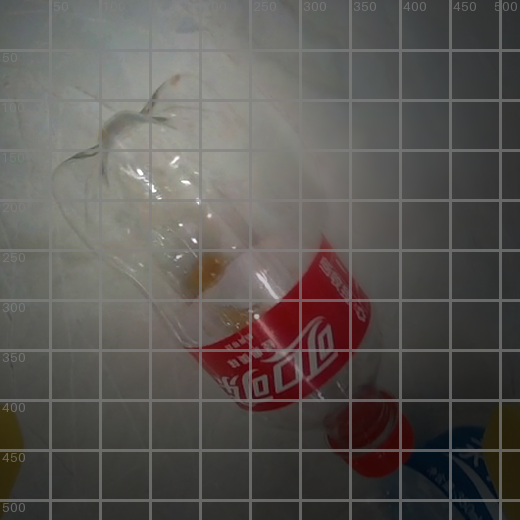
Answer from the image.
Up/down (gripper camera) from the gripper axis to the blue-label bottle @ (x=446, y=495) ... down
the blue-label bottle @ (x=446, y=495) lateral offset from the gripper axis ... right by 3 inches
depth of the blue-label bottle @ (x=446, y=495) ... 7 inches
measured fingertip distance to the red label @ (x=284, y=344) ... 2 inches
